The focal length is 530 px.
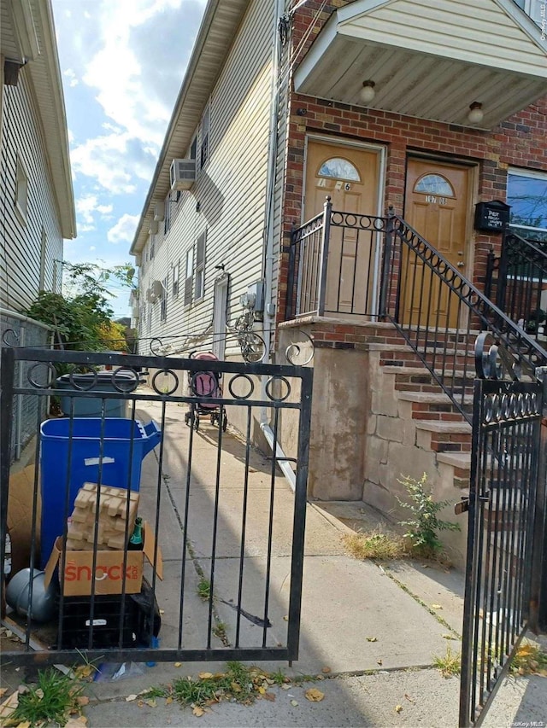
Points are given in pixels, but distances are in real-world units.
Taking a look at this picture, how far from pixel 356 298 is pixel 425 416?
245 cm

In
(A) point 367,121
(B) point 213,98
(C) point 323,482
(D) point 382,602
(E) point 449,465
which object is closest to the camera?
(D) point 382,602

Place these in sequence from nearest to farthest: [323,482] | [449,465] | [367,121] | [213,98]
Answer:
1. [449,465]
2. [323,482]
3. [367,121]
4. [213,98]

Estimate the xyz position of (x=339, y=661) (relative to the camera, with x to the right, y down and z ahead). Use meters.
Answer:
(0.31, 1.37, 2.42)

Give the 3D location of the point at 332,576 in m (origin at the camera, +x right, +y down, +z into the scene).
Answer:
(0.37, 1.35, 3.34)

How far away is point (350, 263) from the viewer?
21.4 ft

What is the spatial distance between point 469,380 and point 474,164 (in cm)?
334

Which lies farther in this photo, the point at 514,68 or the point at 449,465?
the point at 514,68

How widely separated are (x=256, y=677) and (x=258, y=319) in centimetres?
469

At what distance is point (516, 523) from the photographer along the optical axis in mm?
3457

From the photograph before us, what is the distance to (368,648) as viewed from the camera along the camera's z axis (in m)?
2.54

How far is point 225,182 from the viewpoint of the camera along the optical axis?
9.37 meters

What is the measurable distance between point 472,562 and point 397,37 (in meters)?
5.15

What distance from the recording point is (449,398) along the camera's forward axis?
4.39 m

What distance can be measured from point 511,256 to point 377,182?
205 cm

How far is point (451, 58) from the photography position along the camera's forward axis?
5344 mm

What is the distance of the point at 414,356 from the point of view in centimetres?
524

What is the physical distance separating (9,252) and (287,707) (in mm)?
7007

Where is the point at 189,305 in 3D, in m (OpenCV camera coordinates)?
(-1.98, -1.39, 12.40)

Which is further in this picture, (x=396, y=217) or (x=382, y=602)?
(x=396, y=217)

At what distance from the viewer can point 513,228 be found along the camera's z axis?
7.10 meters

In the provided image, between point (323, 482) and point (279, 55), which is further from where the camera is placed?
point (279, 55)

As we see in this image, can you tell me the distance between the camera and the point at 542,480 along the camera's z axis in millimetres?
2635
